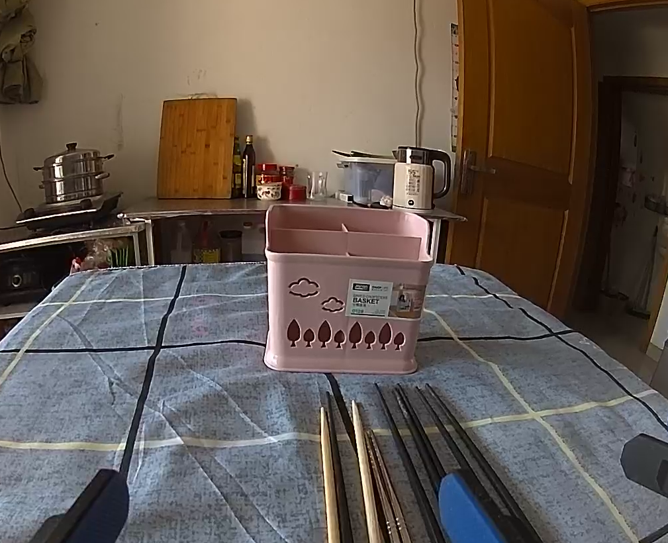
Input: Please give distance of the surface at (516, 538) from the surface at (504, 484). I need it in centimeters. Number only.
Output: 20.1
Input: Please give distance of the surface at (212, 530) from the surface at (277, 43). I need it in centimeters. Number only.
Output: 179.5
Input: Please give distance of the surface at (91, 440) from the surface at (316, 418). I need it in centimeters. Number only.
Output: 17.0
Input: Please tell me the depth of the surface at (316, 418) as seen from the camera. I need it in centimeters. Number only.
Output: 29.3
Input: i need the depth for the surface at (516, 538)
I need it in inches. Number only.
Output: 2.7
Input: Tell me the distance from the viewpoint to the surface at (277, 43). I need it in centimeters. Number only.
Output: 155.9
